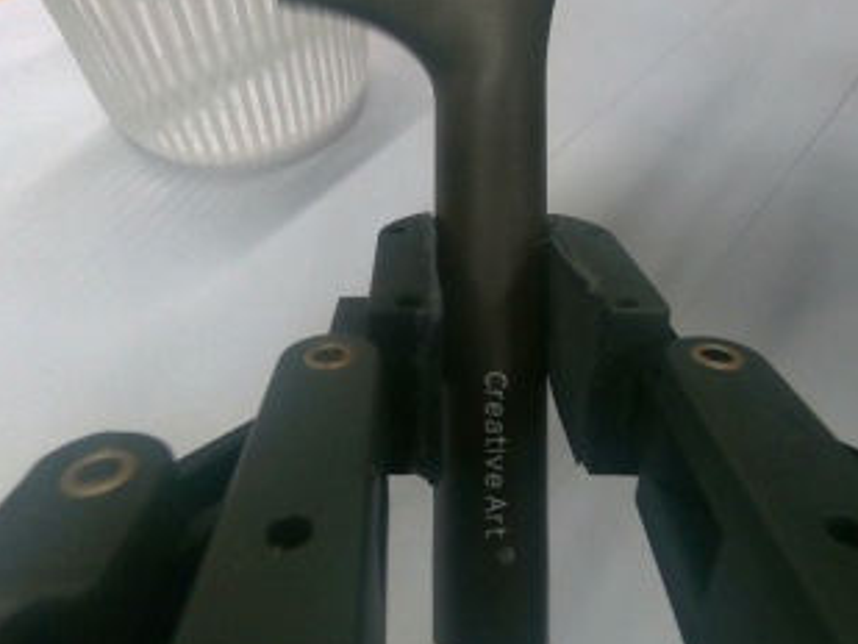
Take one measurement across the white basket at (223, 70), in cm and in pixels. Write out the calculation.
Physical span ≈ 11.3 cm
Edges: (87, 79), (362, 79)
Apparent span = 362 − 87 = 275 px
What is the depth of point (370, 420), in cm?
6.8
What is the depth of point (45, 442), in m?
0.20
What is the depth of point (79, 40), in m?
0.22
